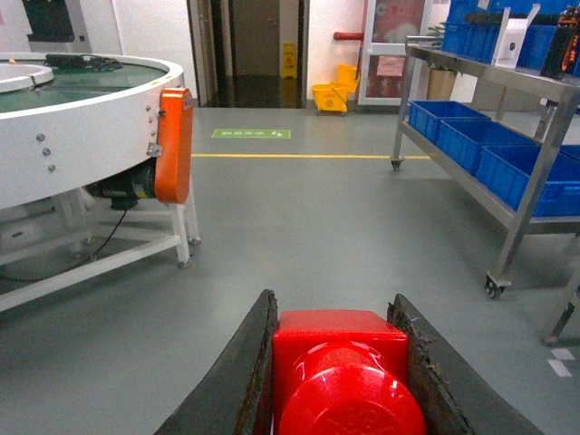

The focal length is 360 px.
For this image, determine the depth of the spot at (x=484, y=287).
1.69 meters.
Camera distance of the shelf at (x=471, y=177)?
1.81 meters.
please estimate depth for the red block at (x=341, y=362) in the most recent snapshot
0.07 meters.
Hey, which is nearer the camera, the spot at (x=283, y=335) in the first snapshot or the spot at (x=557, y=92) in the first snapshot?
The spot at (x=283, y=335) in the first snapshot.
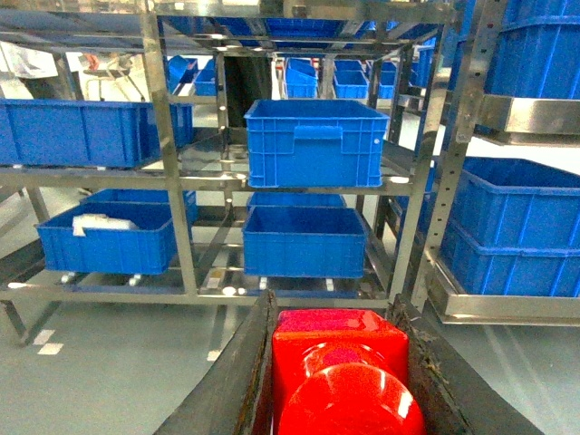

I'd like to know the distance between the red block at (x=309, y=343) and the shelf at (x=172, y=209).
1.00 meters.
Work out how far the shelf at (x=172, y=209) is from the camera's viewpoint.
1.01 meters.
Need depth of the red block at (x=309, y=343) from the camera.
0.08 meters.
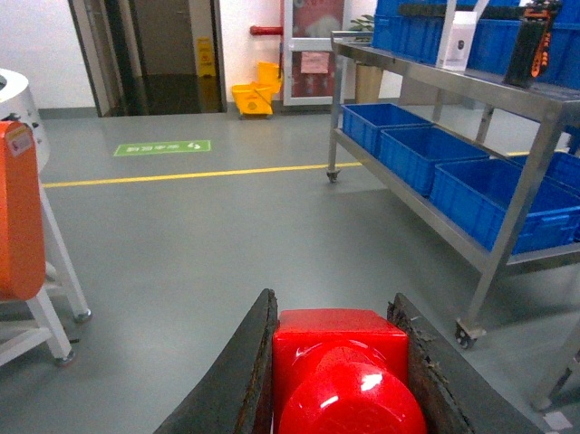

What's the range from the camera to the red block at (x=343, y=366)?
0.07 meters.
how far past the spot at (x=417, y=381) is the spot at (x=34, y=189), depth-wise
0.88 meters.
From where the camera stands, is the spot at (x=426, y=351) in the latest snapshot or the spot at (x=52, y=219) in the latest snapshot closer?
The spot at (x=426, y=351) in the latest snapshot.
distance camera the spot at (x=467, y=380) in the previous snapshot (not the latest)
0.07 meters.
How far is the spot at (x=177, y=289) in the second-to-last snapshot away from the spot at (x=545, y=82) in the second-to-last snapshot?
1.14 meters.
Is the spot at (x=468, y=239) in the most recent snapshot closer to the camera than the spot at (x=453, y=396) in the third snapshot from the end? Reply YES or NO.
NO.
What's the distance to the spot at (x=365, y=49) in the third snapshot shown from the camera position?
1.93 meters.
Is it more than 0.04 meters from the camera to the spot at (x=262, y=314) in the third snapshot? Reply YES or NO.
YES.
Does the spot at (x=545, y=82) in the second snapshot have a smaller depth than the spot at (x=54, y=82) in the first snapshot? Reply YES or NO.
YES.
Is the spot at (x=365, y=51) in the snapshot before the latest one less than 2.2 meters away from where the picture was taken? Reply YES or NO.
YES.
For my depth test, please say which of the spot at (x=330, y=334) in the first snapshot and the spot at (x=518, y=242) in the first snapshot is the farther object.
The spot at (x=518, y=242) in the first snapshot.
